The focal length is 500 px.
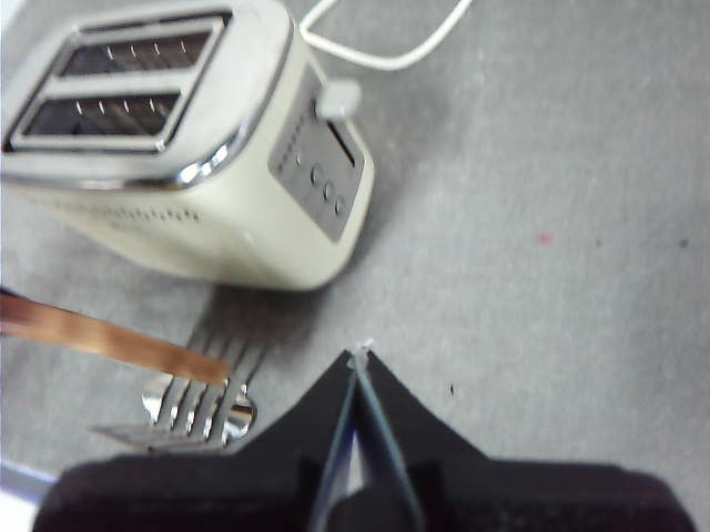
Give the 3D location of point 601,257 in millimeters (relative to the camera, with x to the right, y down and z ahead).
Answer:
(170, -5, 359)

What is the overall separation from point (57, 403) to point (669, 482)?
51.0 centimetres

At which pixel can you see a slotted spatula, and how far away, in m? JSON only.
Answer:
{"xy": [194, 405], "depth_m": 0.425}

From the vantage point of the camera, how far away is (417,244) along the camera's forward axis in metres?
0.415

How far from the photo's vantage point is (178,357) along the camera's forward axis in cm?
30.3

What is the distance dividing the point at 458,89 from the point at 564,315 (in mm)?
234

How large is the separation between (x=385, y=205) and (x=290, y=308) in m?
0.123

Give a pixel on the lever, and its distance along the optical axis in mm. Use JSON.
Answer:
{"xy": [338, 100], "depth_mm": 323}

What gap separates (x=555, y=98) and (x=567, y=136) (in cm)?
4.2

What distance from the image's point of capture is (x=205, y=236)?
33.4 cm

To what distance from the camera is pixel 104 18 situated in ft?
1.244

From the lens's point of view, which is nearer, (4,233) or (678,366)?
(678,366)

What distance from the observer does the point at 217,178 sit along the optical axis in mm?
278

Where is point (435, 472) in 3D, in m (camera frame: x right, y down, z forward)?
(0.009, 0.025, 0.061)

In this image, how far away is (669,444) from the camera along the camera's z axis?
0.302 meters

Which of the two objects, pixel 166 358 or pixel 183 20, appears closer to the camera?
pixel 166 358

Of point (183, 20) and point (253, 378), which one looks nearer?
point (183, 20)

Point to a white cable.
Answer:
[384,64]

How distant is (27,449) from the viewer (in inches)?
18.65

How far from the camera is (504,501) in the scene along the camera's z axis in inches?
2.12
